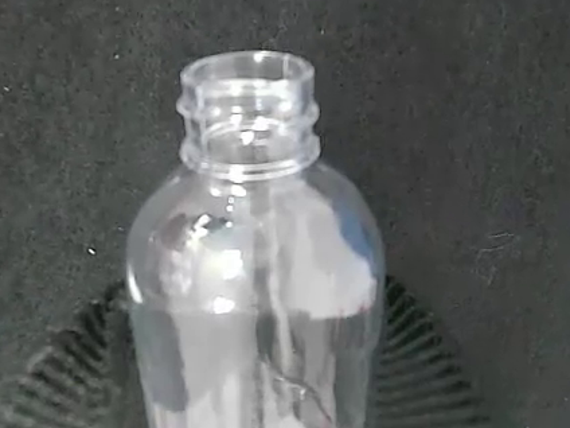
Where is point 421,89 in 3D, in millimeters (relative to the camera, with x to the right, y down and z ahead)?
(37, -34, 172)

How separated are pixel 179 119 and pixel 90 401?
8.6 centimetres

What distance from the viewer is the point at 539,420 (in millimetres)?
203

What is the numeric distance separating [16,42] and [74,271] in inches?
2.39

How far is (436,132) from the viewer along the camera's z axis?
0.175 m

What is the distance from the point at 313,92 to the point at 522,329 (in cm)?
9.9

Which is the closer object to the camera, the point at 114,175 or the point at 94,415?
the point at 94,415

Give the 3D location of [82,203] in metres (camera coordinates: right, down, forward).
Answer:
(-0.054, -0.003, 0.159)

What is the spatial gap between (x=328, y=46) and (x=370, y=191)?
4.2cm

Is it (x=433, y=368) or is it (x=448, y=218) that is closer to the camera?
(x=433, y=368)

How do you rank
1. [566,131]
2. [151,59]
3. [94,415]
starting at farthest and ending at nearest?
[566,131], [151,59], [94,415]

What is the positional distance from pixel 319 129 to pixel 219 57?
3.3 cm

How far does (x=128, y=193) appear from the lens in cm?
16.1

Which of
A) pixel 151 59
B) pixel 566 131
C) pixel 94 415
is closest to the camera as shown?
pixel 94 415

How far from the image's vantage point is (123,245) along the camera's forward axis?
0.164m

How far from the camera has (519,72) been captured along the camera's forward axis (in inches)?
6.94

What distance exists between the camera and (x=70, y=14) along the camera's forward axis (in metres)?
0.149

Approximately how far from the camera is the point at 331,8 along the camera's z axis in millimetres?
162

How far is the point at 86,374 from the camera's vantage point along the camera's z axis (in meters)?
0.098

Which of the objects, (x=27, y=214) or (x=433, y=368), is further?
(x=27, y=214)

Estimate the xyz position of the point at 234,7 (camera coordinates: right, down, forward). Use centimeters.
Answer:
(-1.3, -5.3, 15.7)

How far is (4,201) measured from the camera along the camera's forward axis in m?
0.155

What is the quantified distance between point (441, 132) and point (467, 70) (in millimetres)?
18
